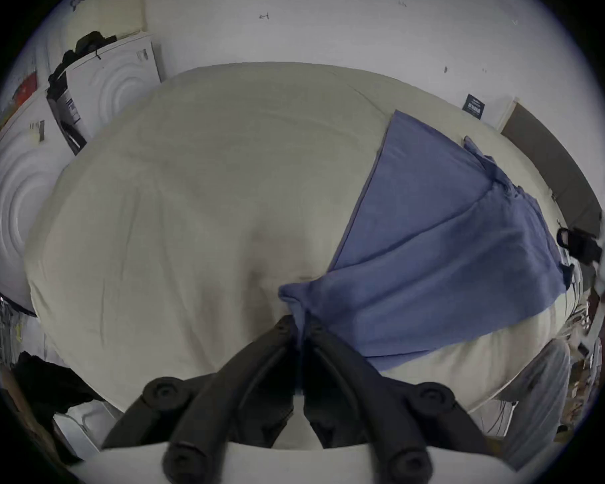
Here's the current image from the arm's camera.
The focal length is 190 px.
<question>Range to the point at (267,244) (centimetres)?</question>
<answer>About 15.0 cm.</answer>
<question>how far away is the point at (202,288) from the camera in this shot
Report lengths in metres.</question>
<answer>The camera is 0.130 m from the point at (202,288).</answer>
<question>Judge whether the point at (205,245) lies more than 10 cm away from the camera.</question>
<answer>yes</answer>
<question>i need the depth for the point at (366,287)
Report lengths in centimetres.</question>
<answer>Close to 15.0 cm.</answer>
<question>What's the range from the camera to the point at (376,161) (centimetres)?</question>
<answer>The point at (376,161) sits about 20.9 cm away.</answer>
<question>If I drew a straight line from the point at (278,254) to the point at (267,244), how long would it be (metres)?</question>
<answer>I get 0.012 m.</answer>
